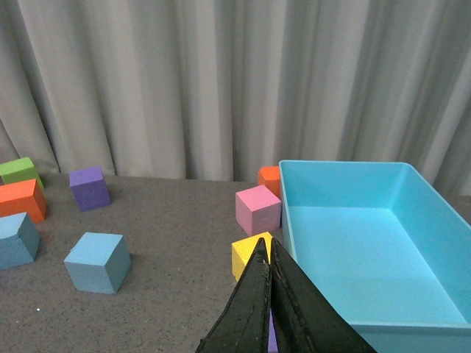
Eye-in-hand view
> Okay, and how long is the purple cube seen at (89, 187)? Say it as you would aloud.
Eighty-two millimetres.
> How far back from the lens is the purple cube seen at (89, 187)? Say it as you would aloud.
Five hundred sixty millimetres.
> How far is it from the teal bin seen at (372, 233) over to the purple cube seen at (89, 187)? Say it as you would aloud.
Five hundred thirty-two millimetres.
